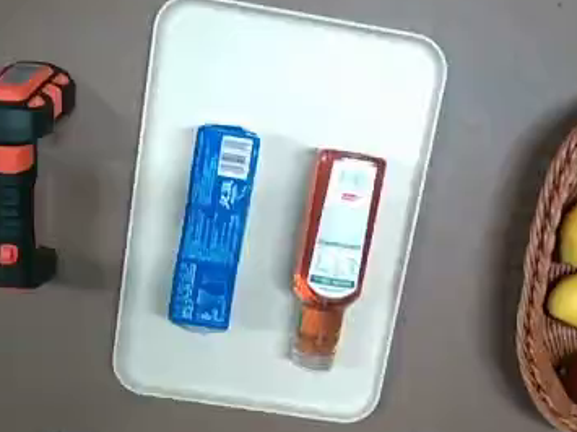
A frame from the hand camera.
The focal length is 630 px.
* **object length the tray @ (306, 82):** 14.9 inches
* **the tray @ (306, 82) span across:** 10.4 inches
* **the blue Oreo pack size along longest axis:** 6.9 inches
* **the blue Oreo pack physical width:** 2.1 inches
